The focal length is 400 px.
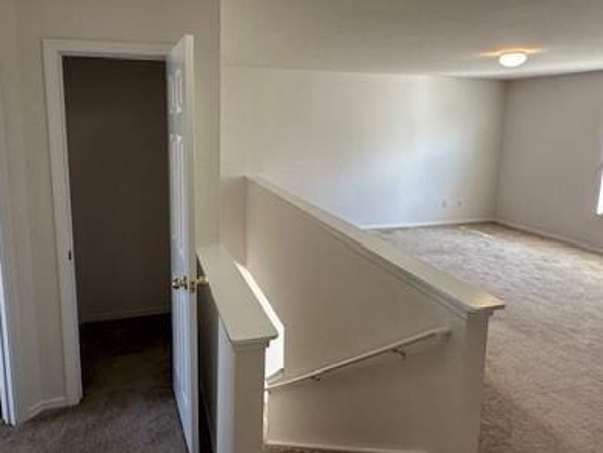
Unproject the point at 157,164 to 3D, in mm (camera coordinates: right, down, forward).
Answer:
(-1299, -567, 3425)

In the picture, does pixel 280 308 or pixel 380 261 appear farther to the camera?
pixel 280 308

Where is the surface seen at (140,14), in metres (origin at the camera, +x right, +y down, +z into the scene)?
(-0.88, -1.15, 1.99)

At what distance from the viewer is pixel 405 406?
234 cm

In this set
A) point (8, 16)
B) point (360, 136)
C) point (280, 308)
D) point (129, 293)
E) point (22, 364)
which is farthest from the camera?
point (360, 136)

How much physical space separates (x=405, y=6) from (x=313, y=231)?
1785 mm

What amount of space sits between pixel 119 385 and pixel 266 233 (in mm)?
2416

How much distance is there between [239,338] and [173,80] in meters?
1.29

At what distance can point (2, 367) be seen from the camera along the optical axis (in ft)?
6.95

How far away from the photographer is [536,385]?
2993 millimetres

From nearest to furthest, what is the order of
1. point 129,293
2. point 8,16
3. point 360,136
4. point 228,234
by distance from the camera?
point 8,16, point 129,293, point 228,234, point 360,136

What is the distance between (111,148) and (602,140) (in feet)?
20.8

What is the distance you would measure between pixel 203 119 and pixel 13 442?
199 centimetres

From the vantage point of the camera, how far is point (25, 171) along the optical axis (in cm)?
196

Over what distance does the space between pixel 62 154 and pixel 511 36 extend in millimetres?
3710

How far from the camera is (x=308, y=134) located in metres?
6.04

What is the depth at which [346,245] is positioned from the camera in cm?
286

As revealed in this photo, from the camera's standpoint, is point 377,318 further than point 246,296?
Yes

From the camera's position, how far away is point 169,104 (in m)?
2.10

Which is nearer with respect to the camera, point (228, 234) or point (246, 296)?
point (246, 296)

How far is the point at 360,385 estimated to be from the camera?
279 centimetres

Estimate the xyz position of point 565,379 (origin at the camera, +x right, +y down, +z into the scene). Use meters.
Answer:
(1.76, 1.01, 3.09)

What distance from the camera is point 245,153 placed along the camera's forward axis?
5.69 meters
